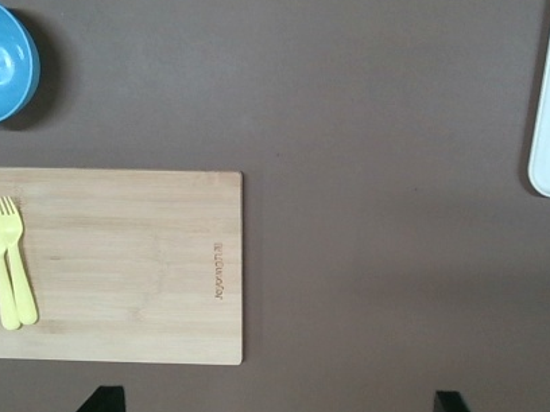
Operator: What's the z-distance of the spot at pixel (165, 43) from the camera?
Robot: ~60.6 cm
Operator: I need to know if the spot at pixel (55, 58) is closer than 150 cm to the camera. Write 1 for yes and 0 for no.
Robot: 1
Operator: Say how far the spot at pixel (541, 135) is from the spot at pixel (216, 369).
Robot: ~48.7 cm
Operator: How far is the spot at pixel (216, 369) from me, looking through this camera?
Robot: ~66.1 cm
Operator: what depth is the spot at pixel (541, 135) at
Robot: ~59.1 cm
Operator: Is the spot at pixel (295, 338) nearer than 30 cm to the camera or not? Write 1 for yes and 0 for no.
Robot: 0
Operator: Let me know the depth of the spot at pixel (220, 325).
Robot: ~64.1 cm
